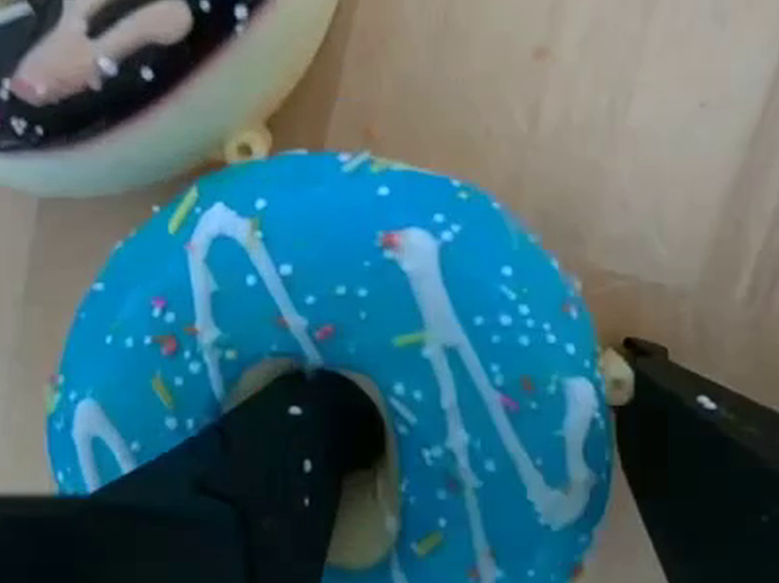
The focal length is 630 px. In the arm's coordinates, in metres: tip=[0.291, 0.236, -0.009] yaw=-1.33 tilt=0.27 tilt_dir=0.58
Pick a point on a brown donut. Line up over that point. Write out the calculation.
Brown donut: pixel (49, 24)
Going straight down, the gripper lands at: (481, 365)
Offset right in the image ≈ -0.055 m
Offset up in the image ≈ 0.050 m
Image right, in the arm's axes = (cos(yaw), sin(yaw)) = (cos(-1.33), sin(-1.33)) = (0.238, -0.971)
Image up, in the arm's axes = (-sin(yaw), cos(yaw)) = (0.971, 0.238)
Move = offset right * image right + offset up * image up = -0.055 * (0.238, -0.971) + 0.050 * (0.971, 0.238) = (0.035, 0.065) m
Goal = tip + move = (0.291, 0.236) + (0.035, 0.065) = (0.326, 0.301) m
Distance to move = sqrt(0.035^2 + 0.065^2) = 0.074 m
Lined up already (within 0.02 m)? 0.074 >= 0.02, so no
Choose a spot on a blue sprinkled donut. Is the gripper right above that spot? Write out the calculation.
Blue sprinkled donut: pixel (340, 355)
Going straight down, the gripper lands at: (481, 365)
Offset right in the image ≈ -0.018 m
Offset up in the image ≈ 0.009 m
Image right, in the arm's axes = (cos(yaw), sin(yaw)) = (cos(-1.33), sin(-1.33)) = (0.238, -0.971)
Image up, in the arm's axes = (-sin(yaw), cos(yaw)) = (0.971, 0.238)
Move = offset right * image right + offset up * image up = -0.018 * (0.238, -0.971) + 0.009 * (0.971, 0.238) = (0.004, 0.020) m
Goal = tip + move = (0.291, 0.236) + (0.004, 0.020) = (0.295, 0.256) m
Distance to move = sqrt(0.004^2 + 0.020^2) = 0.02040 m
Lined up (within 0.02 m)? 0.02040 >= 0.02, so no
